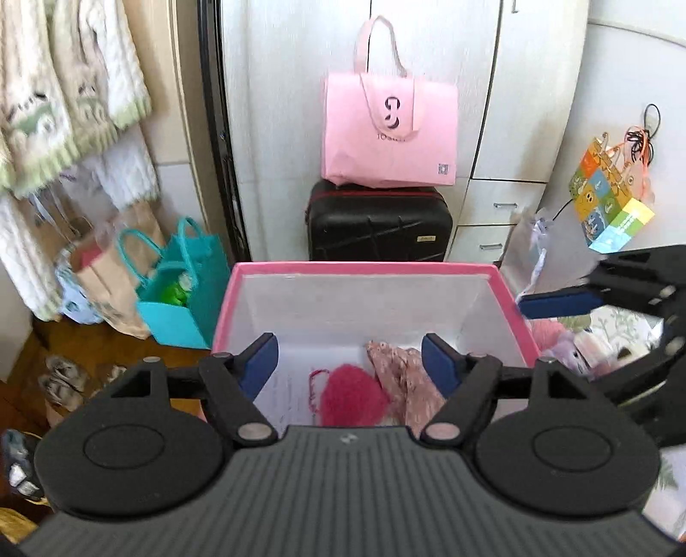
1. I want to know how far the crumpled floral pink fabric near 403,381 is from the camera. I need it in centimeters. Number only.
23
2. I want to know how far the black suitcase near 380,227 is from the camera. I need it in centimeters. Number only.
73
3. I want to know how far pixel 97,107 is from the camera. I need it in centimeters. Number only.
53
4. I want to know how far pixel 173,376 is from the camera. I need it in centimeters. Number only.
8
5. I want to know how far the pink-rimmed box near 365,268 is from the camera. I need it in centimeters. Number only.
24
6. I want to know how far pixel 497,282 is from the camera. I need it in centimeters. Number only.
23
